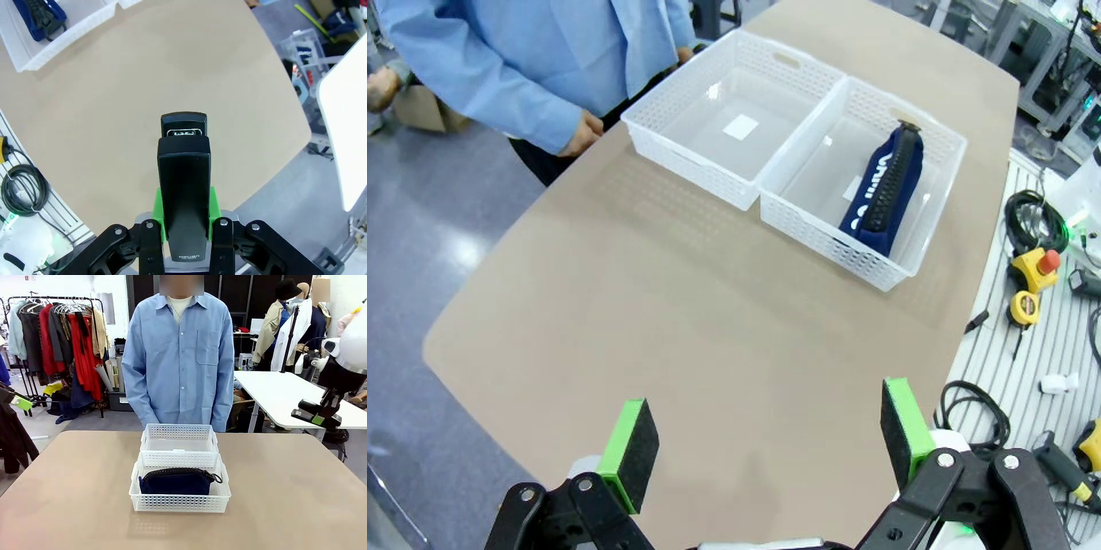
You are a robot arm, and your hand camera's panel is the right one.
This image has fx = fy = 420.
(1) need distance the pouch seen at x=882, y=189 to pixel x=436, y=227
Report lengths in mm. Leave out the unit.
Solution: 1898
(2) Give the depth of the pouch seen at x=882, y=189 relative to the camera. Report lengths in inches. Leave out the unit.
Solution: 18.7
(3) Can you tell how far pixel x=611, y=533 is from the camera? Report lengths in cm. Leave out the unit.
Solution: 7.8
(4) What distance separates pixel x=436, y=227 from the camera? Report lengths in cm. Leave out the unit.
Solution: 155.2
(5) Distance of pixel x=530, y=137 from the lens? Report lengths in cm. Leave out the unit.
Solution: 55.5
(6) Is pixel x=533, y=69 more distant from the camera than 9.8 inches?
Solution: Yes.
